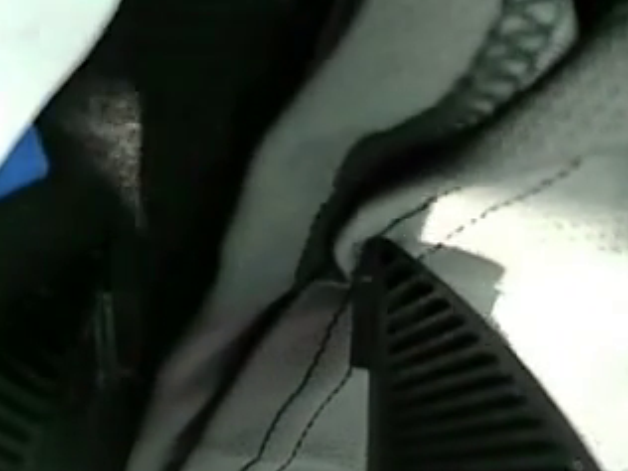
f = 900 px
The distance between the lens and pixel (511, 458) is 3.7 inches.
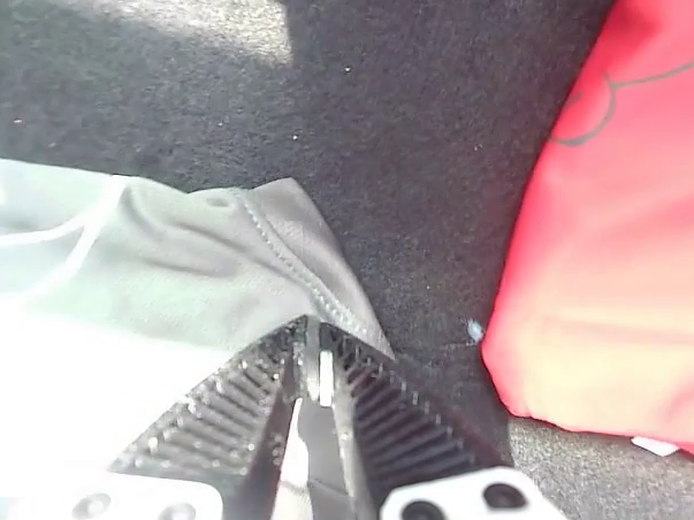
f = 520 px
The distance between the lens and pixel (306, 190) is 7.3 inches.
